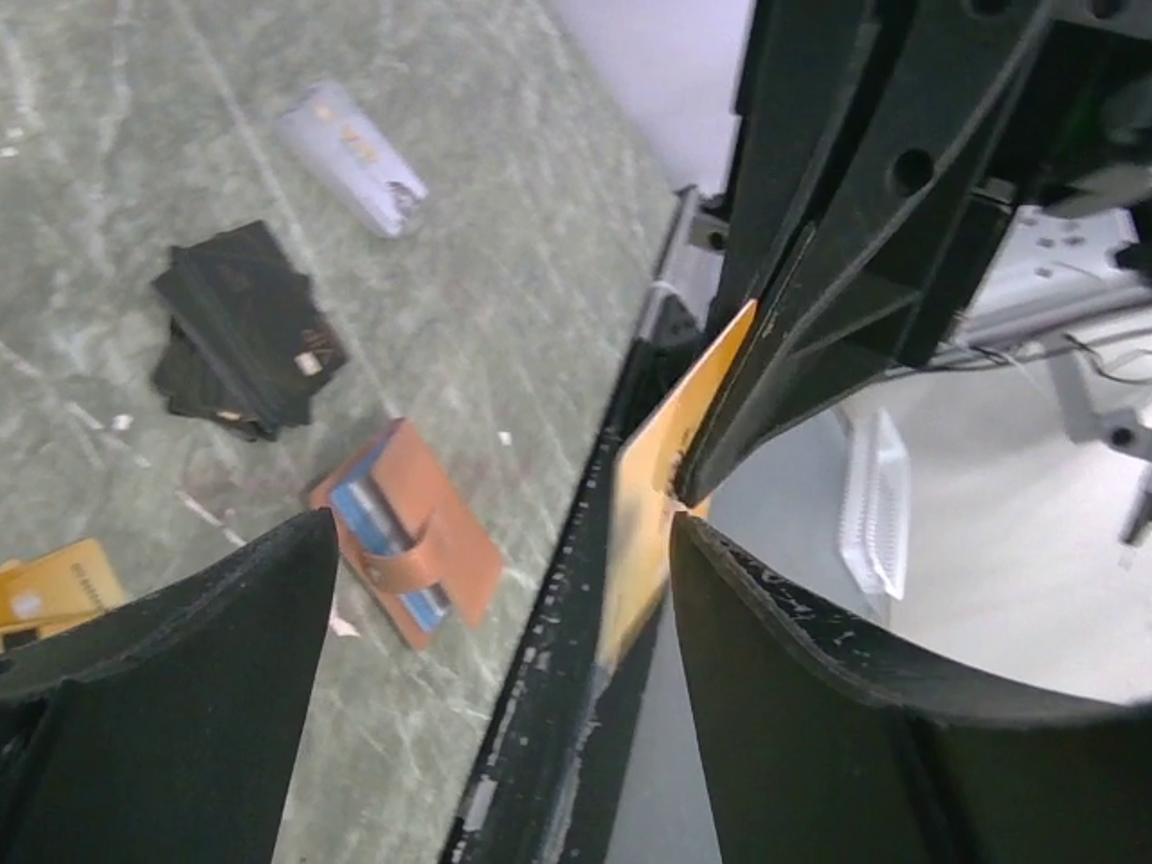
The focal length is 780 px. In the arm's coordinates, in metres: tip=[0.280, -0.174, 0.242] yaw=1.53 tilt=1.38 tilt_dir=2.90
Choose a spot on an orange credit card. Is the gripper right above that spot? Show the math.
Orange credit card: pixel (654, 450)
Going straight down, the gripper lands at: (76, 645)
Offset right in the picture: about 0.028 m
Offset up in the picture: about 0.020 m
Picture right, in the arm's axes = (cos(yaw), sin(yaw)) = (cos(1.53), sin(1.53)) = (0.041, 0.999)
Picture up, in the arm's axes = (-sin(yaw), cos(yaw)) = (-0.999, 0.041)
Move = offset right * picture right + offset up * picture up = 0.028 * (0.041, 0.999) + 0.020 * (-0.999, 0.041) = (-0.019, 0.029) m
New position = tip + move = (0.280, -0.174) + (-0.019, 0.029) = (0.261, -0.145) m
Length of the move = sqrt((-0.019)^2 + 0.029^2) = 0.035 m
Lined up (within 0.02 m)? 0.035 >= 0.02, so no
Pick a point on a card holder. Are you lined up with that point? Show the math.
Card holder: pixel (452, 558)
Going straight down, the gripper lands at: (76, 645)
Offset right in the picture: about 0.166 m
Offset up in the picture: about 0.062 m
Picture right, in the arm's axes = (cos(yaw), sin(yaw)) = (cos(1.53), sin(1.53)) = (0.041, 0.999)
Picture up, in the arm's axes = (-sin(yaw), cos(yaw)) = (-0.999, 0.041)
Move = offset right * picture right + offset up * picture up = 0.166 * (0.041, 0.999) + 0.062 * (-0.999, 0.041) = (-0.055, 0.168) m
New position = tip + move = (0.280, -0.174) + (-0.055, 0.168) = (0.225, -0.006) m
Length of the move = sqrt((-0.055)^2 + 0.168^2) = 0.177 m
Lined up (within 0.02 m)? 0.177 >= 0.02, so no
